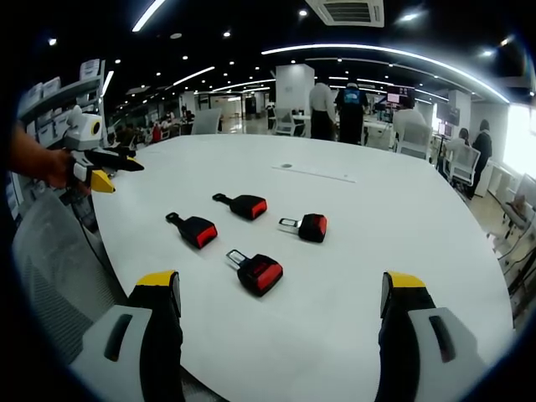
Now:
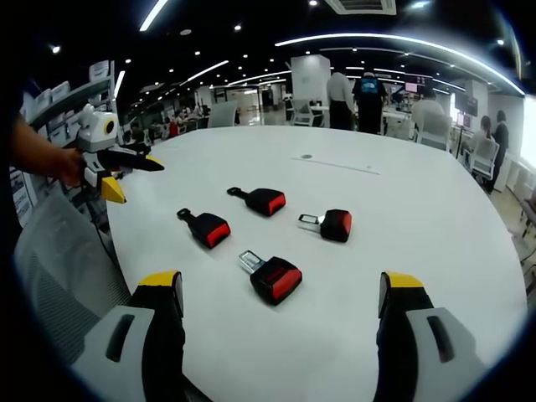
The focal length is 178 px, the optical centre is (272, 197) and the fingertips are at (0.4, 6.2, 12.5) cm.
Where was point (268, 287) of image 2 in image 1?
[254, 279]
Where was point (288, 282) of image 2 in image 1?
[271, 275]
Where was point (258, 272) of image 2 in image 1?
[244, 268]
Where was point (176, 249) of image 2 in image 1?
[166, 249]
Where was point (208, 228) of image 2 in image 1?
[198, 230]
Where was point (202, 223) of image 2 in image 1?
[191, 225]
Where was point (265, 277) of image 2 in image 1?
[251, 271]
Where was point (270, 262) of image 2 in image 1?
[255, 259]
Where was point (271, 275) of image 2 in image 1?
[256, 269]
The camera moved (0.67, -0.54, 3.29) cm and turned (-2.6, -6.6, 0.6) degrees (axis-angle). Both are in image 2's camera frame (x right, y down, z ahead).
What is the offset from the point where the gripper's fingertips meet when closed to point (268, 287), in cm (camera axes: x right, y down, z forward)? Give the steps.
Same point in image 1: (254, 279)
Lens distortion: small
Corrected for the turn = (254, 279) rotated by (2.6, 6.6, -0.6) degrees = (276, 269)
Parallax in y = 269 - 287 = -18 px
Pixels from centre = 269 - 197 = 72 px
Depth = (focal length × move down - pixels from centre × move ahead) / parallax = (178 × (-0.54) - 72 × 3.29) / (-18) = (-96.12 - 236.88) / (-18) = -333 / (-18) = 18.5 cm
Right of the camera ≈ -0.5 cm
Down from the camera ≈ 10.2 cm
Offset = (right, down, depth) - fingertips = (-0.5, 10.2, 18.5) - (0.4, 6.2, 12.5) = (-0.9, 4.0, 6.0) cm
Between the fingers? no
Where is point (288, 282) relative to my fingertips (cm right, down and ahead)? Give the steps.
Same point in image 1: (271, 275)
Lens distortion: too large to triangulate
Estimated depth ≈ 19.4 cm
Right of the camera ≈ 1.9 cm
Down from the camera ≈ 10.1 cm
Offset = (right, down, depth) - fingertips = (1.9, 10.1, 19.4) - (0.4, 6.2, 12.5) = (1.5, 3.9, 6.9) cm
Between the fingers? no
